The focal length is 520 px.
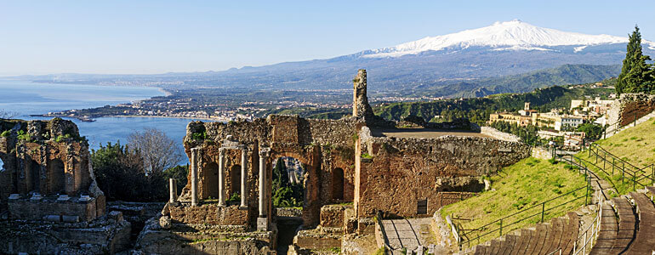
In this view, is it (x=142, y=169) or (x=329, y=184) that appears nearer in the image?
(x=329, y=184)

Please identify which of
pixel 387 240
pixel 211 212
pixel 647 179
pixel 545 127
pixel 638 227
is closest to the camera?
pixel 638 227

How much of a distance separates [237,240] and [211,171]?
4316 mm

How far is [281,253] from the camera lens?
24.1 meters

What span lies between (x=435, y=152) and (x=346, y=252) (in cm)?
558

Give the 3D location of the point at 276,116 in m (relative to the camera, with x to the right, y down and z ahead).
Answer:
(-2.45, -0.51, 24.58)

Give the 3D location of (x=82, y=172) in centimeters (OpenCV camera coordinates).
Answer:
(-1207, 220, 2539)

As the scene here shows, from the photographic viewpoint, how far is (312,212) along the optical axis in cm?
2456

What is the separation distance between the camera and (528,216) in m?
16.0

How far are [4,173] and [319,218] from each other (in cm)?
1575

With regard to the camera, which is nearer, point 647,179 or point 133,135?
point 647,179

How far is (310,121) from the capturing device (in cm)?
2461

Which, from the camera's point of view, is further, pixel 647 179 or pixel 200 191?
pixel 200 191

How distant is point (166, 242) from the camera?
76.0 feet

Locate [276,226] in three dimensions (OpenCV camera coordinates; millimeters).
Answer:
(-2520, 4853, 25281)

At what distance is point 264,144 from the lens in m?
24.5

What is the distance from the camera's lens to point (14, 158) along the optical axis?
1016 inches

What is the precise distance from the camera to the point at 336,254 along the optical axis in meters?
22.8

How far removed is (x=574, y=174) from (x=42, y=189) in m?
23.6

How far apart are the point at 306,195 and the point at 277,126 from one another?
11.7ft

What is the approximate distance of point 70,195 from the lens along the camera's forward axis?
24.9 m

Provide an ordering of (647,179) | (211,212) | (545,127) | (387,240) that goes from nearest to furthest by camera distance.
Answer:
(647,179), (387,240), (211,212), (545,127)

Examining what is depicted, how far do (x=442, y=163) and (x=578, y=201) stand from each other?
22.3 ft
